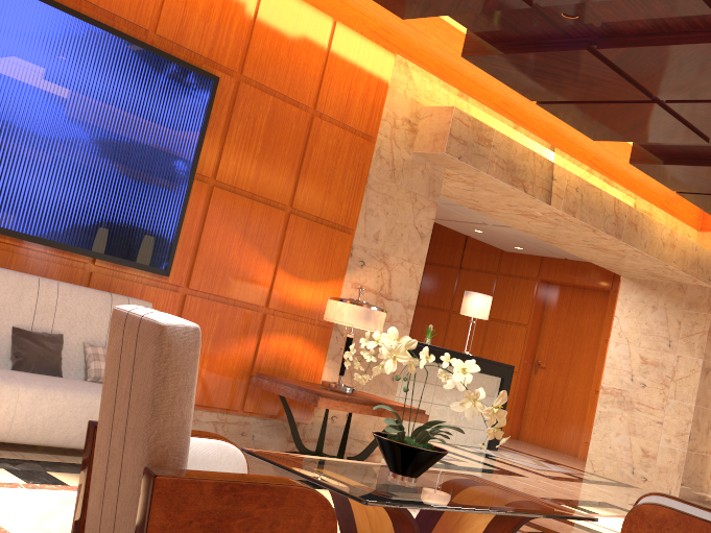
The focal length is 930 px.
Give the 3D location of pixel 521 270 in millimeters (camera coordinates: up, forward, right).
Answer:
(-59, 16021, 2811)

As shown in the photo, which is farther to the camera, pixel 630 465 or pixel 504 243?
pixel 504 243

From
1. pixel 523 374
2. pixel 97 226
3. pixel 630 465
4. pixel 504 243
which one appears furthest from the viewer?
pixel 523 374

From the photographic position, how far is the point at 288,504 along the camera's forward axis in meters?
2.53

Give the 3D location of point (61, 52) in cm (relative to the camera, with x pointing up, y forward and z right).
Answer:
(131, 551, -181)

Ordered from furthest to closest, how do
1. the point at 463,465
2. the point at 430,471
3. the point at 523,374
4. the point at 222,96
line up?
1. the point at 523,374
2. the point at 463,465
3. the point at 222,96
4. the point at 430,471

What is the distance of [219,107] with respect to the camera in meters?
6.53

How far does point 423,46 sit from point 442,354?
450cm

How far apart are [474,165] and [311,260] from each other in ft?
6.23

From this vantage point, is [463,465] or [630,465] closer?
[463,465]

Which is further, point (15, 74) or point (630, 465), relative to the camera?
point (630, 465)

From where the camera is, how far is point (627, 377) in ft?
42.9

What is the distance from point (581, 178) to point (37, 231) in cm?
602

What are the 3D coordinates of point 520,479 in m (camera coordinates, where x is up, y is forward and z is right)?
(-2.20, 9.91, 1.70)

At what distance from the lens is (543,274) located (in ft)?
51.6

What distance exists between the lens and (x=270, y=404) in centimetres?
726

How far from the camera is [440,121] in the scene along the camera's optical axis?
810cm

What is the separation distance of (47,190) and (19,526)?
98.4 inches

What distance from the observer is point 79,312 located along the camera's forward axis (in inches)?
219

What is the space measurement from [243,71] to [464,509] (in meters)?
4.02

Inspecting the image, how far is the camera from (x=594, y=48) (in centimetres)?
636

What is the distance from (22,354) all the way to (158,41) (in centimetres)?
229

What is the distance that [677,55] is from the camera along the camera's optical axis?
611 cm
